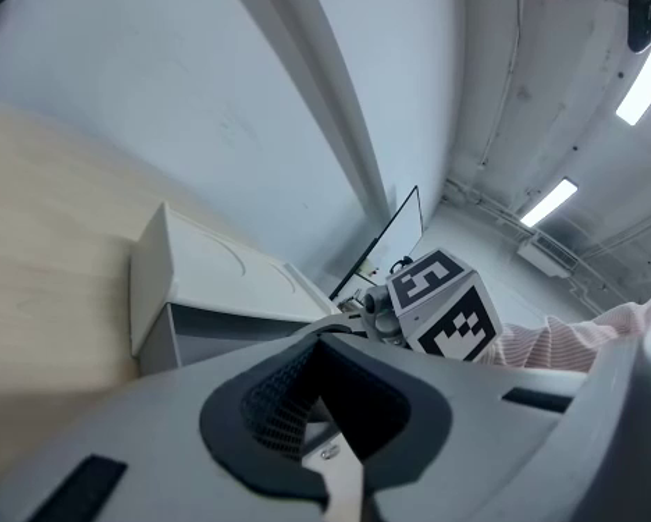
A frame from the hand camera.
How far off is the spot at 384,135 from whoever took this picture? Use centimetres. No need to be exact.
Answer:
107 cm
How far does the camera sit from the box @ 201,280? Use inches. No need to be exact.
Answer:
7 in
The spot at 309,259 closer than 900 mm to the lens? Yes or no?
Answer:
no
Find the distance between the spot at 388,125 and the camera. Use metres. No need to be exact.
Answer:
1.03 m
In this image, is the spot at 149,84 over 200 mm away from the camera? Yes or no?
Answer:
yes
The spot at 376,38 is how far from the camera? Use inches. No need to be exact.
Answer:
23 in
